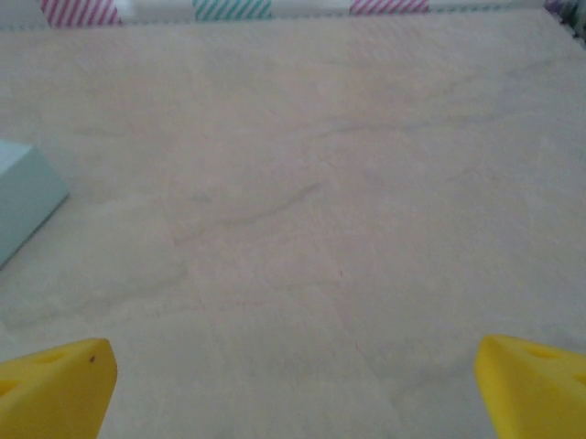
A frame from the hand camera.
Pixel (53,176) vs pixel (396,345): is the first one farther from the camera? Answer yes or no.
yes
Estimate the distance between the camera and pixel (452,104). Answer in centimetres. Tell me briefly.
About 27.6cm from the camera.
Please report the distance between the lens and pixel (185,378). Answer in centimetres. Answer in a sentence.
It's about 16.1cm away.
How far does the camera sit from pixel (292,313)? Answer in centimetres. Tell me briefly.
17.8cm from the camera.
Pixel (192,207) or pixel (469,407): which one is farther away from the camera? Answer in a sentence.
That's pixel (192,207).
